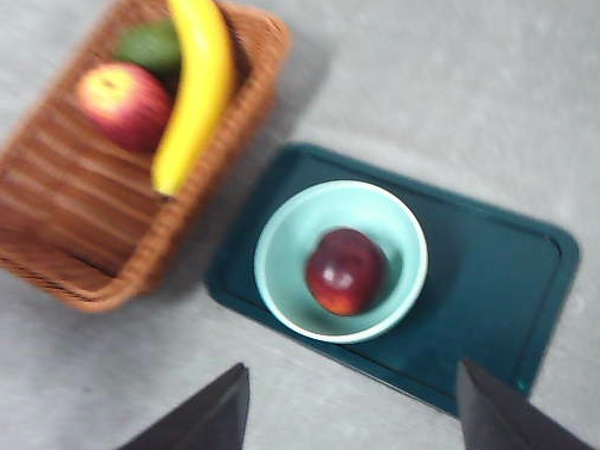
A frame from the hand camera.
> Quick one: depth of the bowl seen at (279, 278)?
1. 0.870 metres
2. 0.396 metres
2
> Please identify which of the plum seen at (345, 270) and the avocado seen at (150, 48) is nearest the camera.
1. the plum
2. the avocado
1
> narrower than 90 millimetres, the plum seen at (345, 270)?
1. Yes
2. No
1
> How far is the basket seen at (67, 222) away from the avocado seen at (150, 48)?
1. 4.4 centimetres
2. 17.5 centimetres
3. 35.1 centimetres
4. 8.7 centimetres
2
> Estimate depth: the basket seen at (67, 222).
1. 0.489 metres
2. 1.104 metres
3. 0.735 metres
1
